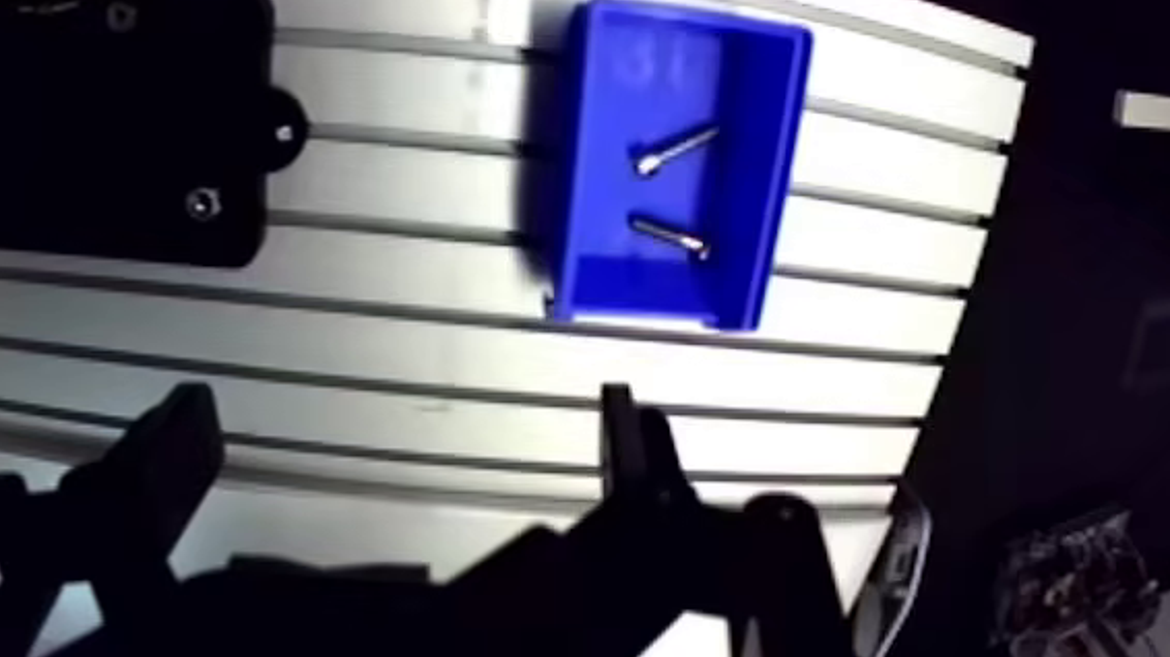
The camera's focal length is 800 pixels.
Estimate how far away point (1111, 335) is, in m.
1.597
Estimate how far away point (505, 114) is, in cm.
40.4
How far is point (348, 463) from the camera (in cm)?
48.7
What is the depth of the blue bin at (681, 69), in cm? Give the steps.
Physical size ≈ 10.5 cm
Opposite edges: (564, 156), (788, 182)
Size in the image = √((788 - 564)² + (182 - 156)²) = 226 px
Depth = focal length × physical size / size in the image = 800 × 10.5 / 226 = 37.2 cm
